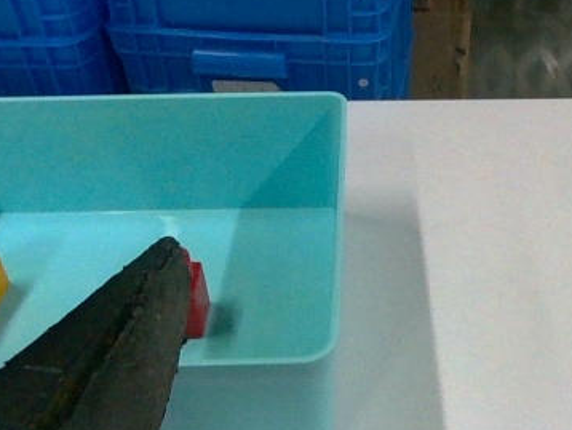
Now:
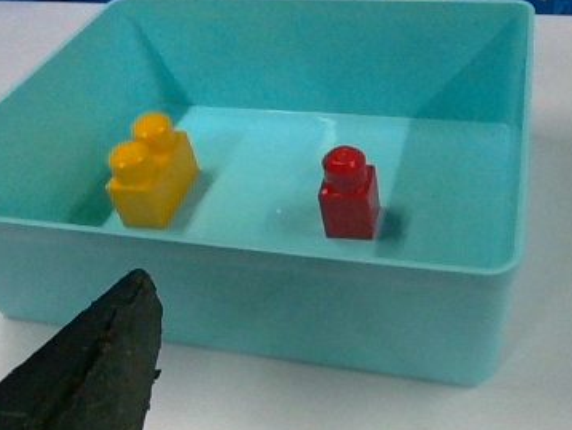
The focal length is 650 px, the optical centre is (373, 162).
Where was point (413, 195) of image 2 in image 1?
[243, 287]
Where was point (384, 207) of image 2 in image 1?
[214, 302]
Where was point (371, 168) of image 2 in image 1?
[197, 265]
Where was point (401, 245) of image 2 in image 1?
[232, 340]
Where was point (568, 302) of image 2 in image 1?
[397, 377]
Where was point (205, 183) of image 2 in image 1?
[17, 297]
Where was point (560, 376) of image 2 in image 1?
out of view
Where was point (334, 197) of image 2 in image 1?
hidden
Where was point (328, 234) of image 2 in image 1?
hidden
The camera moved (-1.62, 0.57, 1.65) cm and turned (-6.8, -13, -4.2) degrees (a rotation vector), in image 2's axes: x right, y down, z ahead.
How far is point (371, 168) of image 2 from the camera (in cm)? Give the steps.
In image 1: (197, 265)
Lens distortion: small
Corrected for the turn = (197, 265) rotated by (6.8, 13, 4.2) degrees = (346, 177)
Parallax in x = 346 - 371 = -25 px
Pixels from centre = 346 - 373 = -27 px
Depth = (focal length * move right - pixels from centre * move ahead) / parallax = (650 * (-1.62) - (-27) * 1.65) / (-25) = (-1053 - (-44.55)) / (-25) = -1008.45 / (-25) = 40.3 cm
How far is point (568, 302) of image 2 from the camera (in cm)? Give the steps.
In image 1: (397, 377)
Lens distortion: small
Corrected for the turn = (397, 377) rotated by (6.8, 13, 4.2) degrees = (532, 306)
Parallax in x = 532 - 568 = -36 px
Pixels from centre = 532 - 373 = 159 px
Depth = (focal length * move right - pixels from centre * move ahead) / parallax = (650 * (-1.62) - 159 * 1.65) / (-36) = (-1053 - 262.35) / (-36) = -1315.35 / (-36) = 36.5 cm
